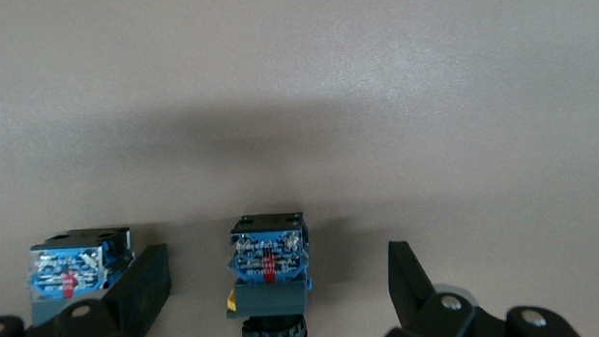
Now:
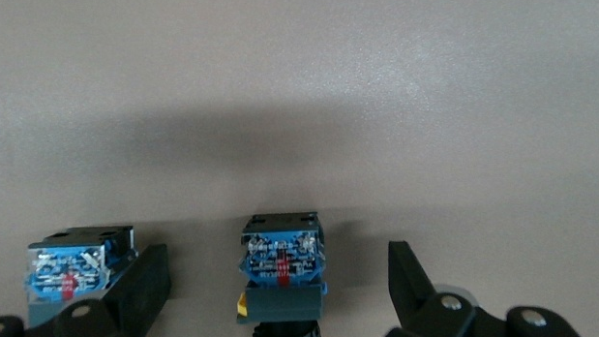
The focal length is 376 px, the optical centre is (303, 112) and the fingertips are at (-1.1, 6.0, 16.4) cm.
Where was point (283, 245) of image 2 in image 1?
[269, 245]
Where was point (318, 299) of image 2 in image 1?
[303, 295]
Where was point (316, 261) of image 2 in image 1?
[300, 259]
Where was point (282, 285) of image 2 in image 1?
[268, 281]
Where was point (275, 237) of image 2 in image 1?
[261, 237]
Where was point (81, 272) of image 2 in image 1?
[80, 272]
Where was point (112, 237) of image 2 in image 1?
[109, 239]
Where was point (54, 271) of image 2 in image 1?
[55, 271]
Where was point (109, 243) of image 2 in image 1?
[106, 244]
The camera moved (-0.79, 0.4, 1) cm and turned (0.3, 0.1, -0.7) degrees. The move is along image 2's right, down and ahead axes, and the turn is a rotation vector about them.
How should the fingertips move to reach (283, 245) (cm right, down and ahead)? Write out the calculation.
Same point in image 1: (269, 245)
Lens distortion: small
Corrected for the turn = (269, 245) rotated by (-0.3, -0.1, 0.7) degrees = (267, 247)
Shift in x = 267 - 283 = -16 px
Pixels from centre = 267 - 303 = -36 px
Depth = (focal length * move right - pixels from centre * move ahead) / shift = (376 * (-0.79) - (-36) * 1) / (-16) = (-297.04 - (-36)) / (-16) = -261.04 / (-16) = 16.3 cm
Right of the camera = (x - centre x) * depth / focal length = (283 - 303) * 16.3 / 376 = -0.9 cm
Down from the camera = (y - centre y) * depth / focal length = (245 - 112) * 16.3 / 376 = 5.8 cm
From the fingertips = (right, down, depth) - fingertips = (-0.9, 5.8, 16.3) - (-1.1, 6.0, 16.4) = (0.2, -0.2, -0.1) cm
If I closed now, would that point be between the fingertips? yes
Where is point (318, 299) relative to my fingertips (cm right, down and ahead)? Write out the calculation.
Same point in image 1: (303, 295)
Lens distortion: small
Corrected for the turn = (303, 295) rotated by (-0.3, -0.1, 0.7) degrees = (300, 297)
Shift in x = 300 - 318 = -18 px
Pixels from centre = 300 - 303 = -3 px
Depth = (focal length * move right - pixels from centre * move ahead) / shift = (376 * (-0.79) - (-3) * 1) / (-18) = (-297.04 - (-3)) / (-18) = -294.04 / (-18) = 16.3 cm
Right of the camera = (x - centre x) * depth / focal length = (318 - 303) * 16.3 / 376 = 0.7 cm
Down from the camera = (y - centre y) * depth / focal length = (299 - 112) * 16.3 / 376 = 8.1 cm
From the fingertips = (right, down, depth) - fingertips = (0.7, 8.1, 16.3) - (-1.1, 6.0, 16.4) = (1.8, 2.1, -0.1) cm
If I closed now, would that point be between the fingertips? no
